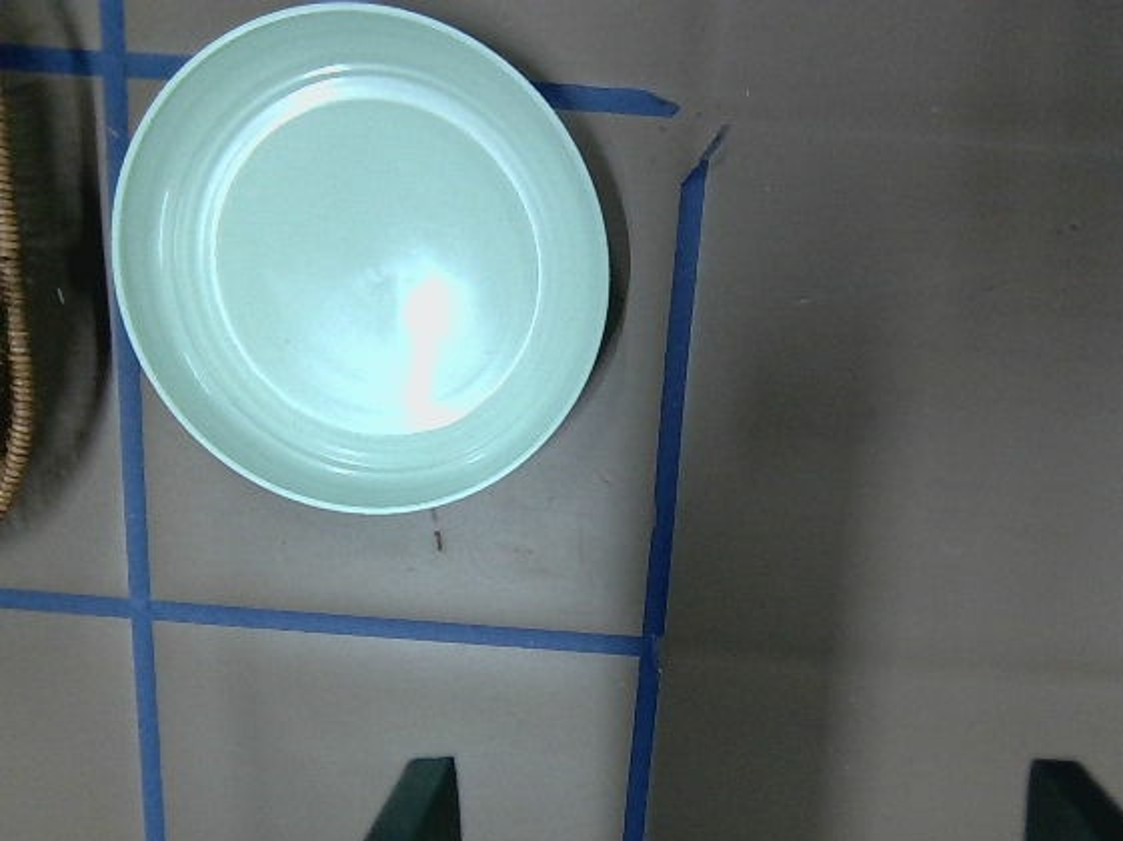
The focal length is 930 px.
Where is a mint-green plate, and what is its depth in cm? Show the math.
Position in the image: (363, 261)
Edge pixels: (113, 258), (607, 258)
Apparent span = 607 - 113 = 494 px
True span ≈ 19.8 cm
Depth = focal length * true span / apparent span = 930 * 19.8 / 494 = 37.3 cm
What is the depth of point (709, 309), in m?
0.399
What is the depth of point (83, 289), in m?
0.397
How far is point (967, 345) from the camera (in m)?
0.403
